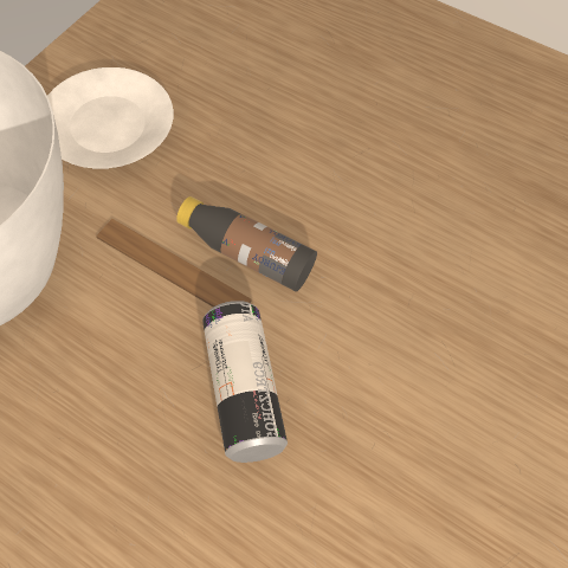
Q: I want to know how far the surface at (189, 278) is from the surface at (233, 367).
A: approximately 13.2 centimeters
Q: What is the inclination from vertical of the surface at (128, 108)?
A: approximately 89°
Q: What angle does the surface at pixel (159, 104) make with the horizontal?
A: approximately 21°
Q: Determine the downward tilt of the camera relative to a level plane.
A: approximately 60°
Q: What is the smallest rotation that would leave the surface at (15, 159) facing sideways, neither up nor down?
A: approximately 16°
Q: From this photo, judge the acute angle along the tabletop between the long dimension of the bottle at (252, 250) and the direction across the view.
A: approximately 29°
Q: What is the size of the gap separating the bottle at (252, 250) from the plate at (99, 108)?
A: approximately 8.1 centimeters
